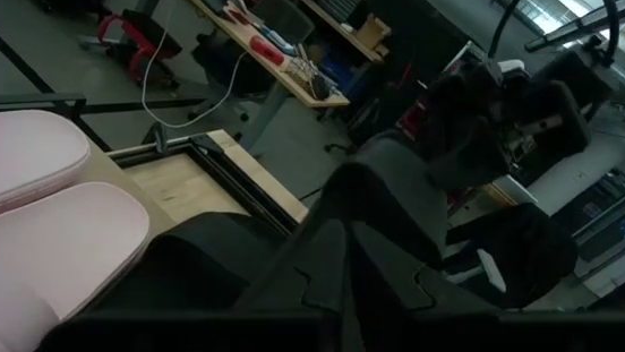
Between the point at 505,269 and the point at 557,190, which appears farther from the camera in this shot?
the point at 557,190

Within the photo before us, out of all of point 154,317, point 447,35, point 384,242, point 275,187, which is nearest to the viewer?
point 154,317

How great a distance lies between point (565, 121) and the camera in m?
0.282

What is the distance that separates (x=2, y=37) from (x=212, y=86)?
1224 millimetres

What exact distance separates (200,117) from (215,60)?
0.431 meters

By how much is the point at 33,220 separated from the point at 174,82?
290.8cm

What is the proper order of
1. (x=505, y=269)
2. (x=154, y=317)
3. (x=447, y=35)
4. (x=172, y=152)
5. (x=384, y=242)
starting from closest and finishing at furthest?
(x=154, y=317)
(x=384, y=242)
(x=172, y=152)
(x=505, y=269)
(x=447, y=35)

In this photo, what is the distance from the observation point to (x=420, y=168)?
1.024 ft

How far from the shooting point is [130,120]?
222.8cm

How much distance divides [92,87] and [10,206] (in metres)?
2.342

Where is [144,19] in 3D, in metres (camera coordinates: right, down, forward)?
(-1.176, -1.093, 2.555)

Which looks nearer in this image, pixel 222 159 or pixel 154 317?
pixel 154 317

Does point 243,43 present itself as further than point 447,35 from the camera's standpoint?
No

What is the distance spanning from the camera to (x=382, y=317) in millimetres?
74

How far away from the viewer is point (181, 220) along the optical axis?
1.960 ft

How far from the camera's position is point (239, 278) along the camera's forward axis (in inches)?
11.37

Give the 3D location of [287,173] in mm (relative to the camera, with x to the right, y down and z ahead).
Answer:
(-203, -17, 2931)

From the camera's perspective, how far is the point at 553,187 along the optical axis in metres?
4.470

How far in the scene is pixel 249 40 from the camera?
2.058m

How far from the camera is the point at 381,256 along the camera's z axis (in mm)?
79

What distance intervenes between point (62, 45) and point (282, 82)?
155.1cm

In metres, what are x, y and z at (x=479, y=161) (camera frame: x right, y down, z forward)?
(0.145, -0.013, 0.316)

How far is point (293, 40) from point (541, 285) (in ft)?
7.286
